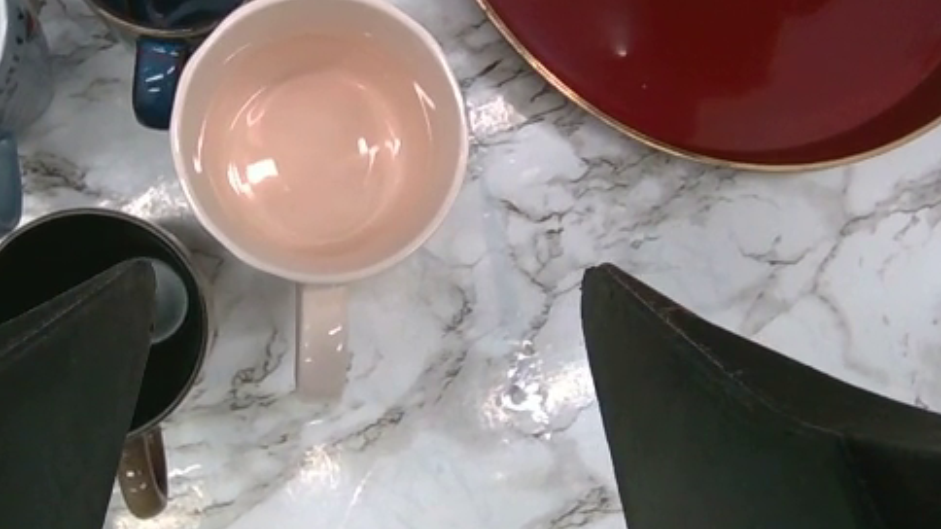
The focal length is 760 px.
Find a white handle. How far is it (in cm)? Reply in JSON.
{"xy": [321, 368], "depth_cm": 23.0}
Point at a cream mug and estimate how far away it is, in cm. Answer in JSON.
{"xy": [317, 129], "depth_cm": 30.8}
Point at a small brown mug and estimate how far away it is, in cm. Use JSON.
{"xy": [63, 247], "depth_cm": 22.7}
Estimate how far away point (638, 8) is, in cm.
32.8
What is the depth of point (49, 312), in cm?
11.6
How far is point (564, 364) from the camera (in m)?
0.320
